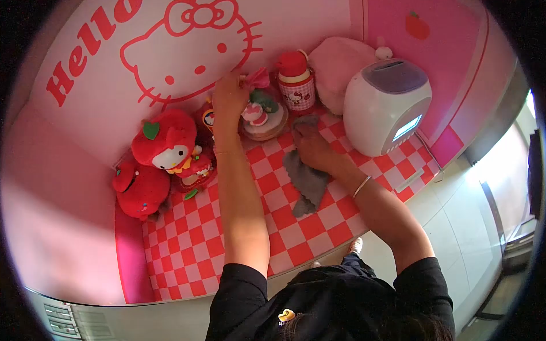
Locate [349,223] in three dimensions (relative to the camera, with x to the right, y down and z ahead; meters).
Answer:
(0.156, 0.108, 0.328)

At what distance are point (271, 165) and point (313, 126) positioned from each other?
0.461 feet

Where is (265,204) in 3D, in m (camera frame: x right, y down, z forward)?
(-0.017, 0.076, 0.391)

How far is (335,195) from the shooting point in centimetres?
35.9

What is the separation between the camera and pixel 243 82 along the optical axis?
0.314 metres

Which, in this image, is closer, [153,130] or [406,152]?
[153,130]

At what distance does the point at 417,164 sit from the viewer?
13.02 inches

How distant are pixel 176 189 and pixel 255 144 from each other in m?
0.269

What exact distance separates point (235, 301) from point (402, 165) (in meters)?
0.438

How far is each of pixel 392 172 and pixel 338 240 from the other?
0.662 feet

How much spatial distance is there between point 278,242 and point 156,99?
0.440 m

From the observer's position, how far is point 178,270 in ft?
1.202

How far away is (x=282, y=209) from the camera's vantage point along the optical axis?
1.236 feet

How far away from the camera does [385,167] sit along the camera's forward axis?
0.354 m

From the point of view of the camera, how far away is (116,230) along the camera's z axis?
1.258 feet

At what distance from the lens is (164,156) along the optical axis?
14.41 inches

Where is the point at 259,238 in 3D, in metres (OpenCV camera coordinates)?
(-0.023, 0.121, 0.300)

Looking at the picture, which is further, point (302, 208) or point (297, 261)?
point (302, 208)

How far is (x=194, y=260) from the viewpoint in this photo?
36.9cm

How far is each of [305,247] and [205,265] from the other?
0.240m
